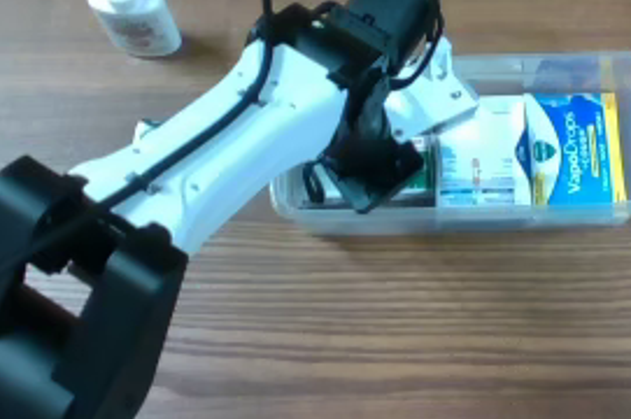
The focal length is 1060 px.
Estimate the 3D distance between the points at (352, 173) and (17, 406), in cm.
36.1
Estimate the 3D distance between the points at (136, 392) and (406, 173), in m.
0.336
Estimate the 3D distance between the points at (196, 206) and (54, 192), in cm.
6.5
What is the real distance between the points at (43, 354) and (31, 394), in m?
0.018
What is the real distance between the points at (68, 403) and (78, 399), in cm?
0.9
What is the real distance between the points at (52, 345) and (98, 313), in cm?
4.1
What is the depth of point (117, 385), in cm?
45.9
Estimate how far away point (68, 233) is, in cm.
48.9
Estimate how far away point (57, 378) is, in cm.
46.1
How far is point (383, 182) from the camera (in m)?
0.787
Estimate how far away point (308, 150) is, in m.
0.608
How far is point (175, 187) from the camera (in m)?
0.496
